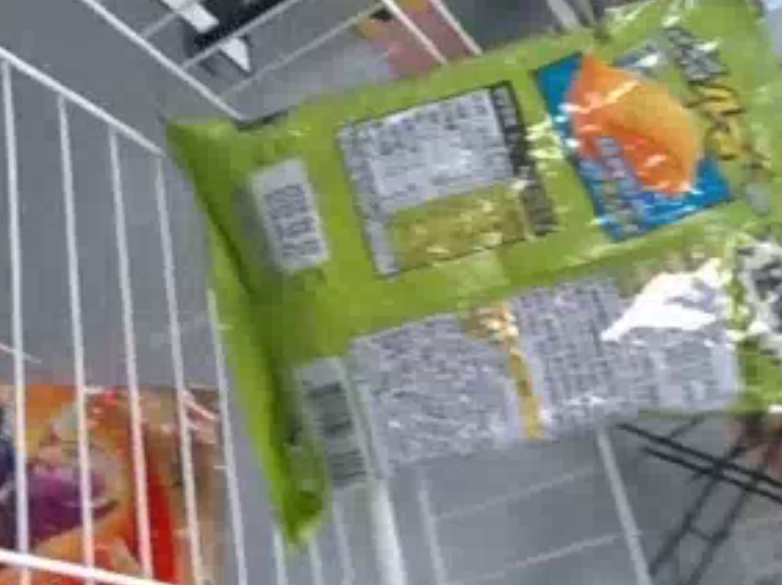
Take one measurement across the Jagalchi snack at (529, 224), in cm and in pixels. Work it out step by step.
Actual size ≈ 13.7 cm
Endpoints: (484, 57), (584, 429)
Apparent size = √((584 - 484)² + (429 - 57)²) = 385 px
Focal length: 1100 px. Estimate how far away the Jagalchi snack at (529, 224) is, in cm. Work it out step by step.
Distance from the camera = focal length · actual size / apparent size = 1100 · 13.7 / 385 = 39.1 cm
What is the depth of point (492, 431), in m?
0.368
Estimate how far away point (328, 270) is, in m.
0.378
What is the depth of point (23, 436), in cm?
50.4
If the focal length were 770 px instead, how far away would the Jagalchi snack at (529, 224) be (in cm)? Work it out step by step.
Distance from the camera = focal length · actual size / apparent size = 770 · 13.7 / 385 = 27.4 cm
